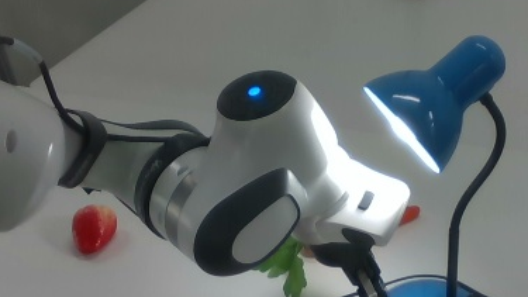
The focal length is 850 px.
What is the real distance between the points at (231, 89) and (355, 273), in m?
0.256
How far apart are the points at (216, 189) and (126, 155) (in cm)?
10.3
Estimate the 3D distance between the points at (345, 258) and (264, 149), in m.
0.193
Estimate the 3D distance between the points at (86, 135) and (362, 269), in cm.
32.0
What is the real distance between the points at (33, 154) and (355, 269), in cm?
40.6
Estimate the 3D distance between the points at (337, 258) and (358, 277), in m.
0.042
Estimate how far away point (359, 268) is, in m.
0.874
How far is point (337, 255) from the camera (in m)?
0.852
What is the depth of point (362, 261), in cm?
86.9
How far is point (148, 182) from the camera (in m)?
0.757
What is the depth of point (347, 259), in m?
0.859
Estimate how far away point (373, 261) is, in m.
0.905
